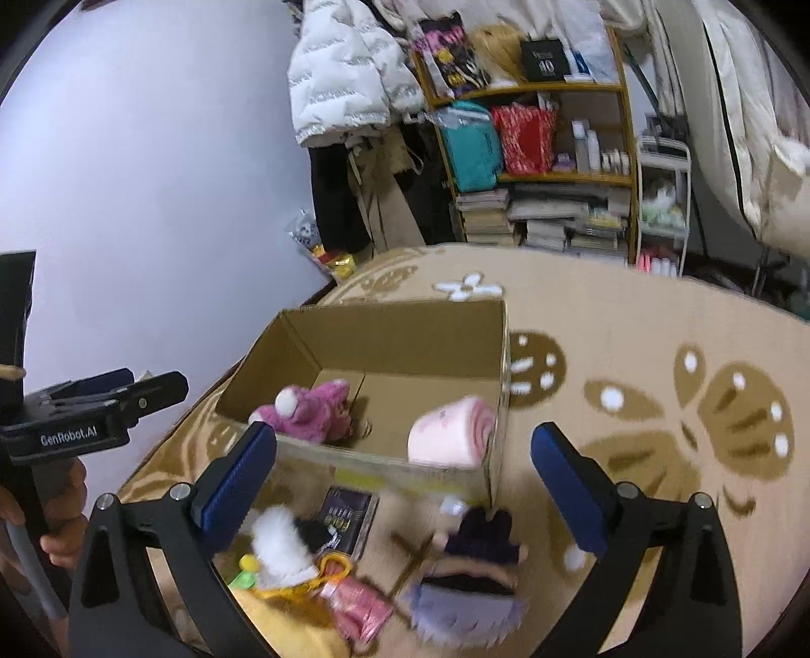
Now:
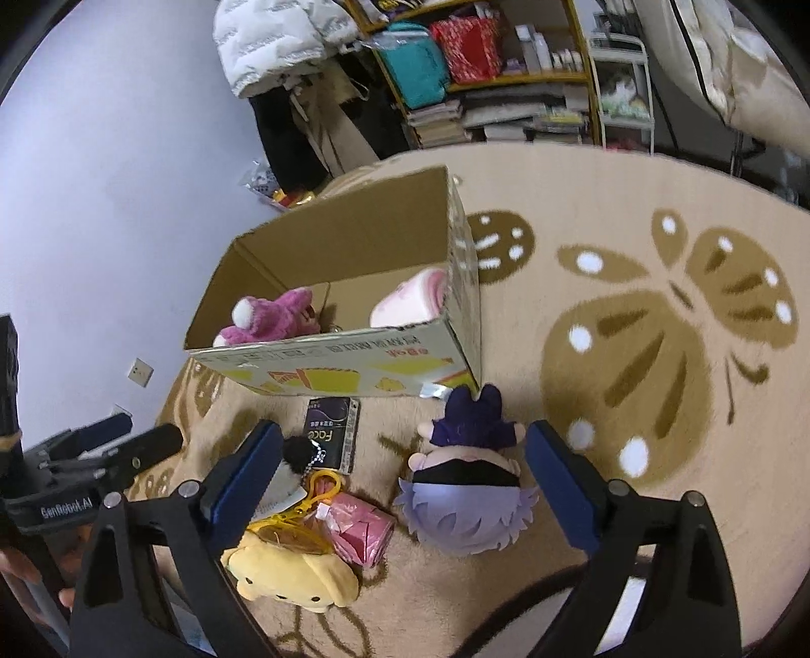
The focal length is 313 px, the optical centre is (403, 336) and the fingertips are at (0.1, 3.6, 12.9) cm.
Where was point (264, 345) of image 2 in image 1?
[307, 445]
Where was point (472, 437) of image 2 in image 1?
[481, 553]
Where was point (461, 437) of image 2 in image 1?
[471, 551]
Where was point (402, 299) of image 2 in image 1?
[444, 428]
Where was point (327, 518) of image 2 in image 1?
[332, 597]
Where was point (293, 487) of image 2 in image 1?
[306, 565]
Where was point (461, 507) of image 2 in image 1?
[462, 610]
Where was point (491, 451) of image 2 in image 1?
[495, 565]
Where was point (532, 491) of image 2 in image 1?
[525, 601]
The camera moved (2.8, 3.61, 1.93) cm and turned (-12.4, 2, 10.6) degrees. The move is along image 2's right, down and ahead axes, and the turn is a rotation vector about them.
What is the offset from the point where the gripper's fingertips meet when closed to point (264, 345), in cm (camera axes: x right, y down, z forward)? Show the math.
Same point in image 1: (307, 445)
Lens distortion: too large to triangulate
Depth ≈ 18.8 cm
Right of the camera ≈ -9.0 cm
Down from the camera ≈ 0.6 cm
From the fingertips = (right, down, depth) - fingertips = (-9.0, 0.6, 18.8) - (0.1, 3.6, 12.9) = (-9.1, -3.0, 5.9) cm
Between the fingers? no
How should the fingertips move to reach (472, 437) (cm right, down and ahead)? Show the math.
Same point in image 1: (481, 553)
Lens distortion: too large to triangulate
Depth ≈ 18.3 cm
Right of the camera ≈ 4.3 cm
Down from the camera ≈ 6.3 cm
From the fingertips = (right, down, depth) - fingertips = (4.3, 6.3, 18.3) - (0.1, 3.6, 12.9) = (4.2, 2.7, 5.4) cm
Between the fingers? no
